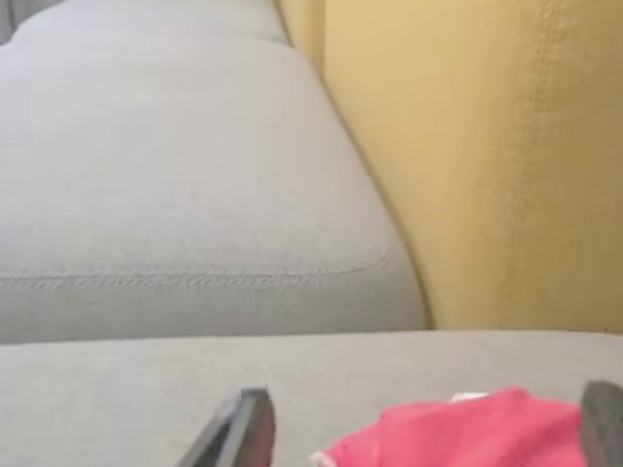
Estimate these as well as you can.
Of pixel <127, 107> and pixel <11, 311>, which sits deeper in the scene?
Pixel <127, 107>.
Is pixel <606, 36> more remote from the camera than pixel <336, 62>? Yes or no?
No.
I'm wondering how far pixel <336, 62> is from pixel <606, 36>. Roughly is fine.
0.90 m.
Tell me if pixel <531, 5> is beyond 0.3 m from the camera. Yes or no?
Yes.
Could you estimate how far pixel <36, 229> is from the camera? Roughly is fine.
0.61 m.
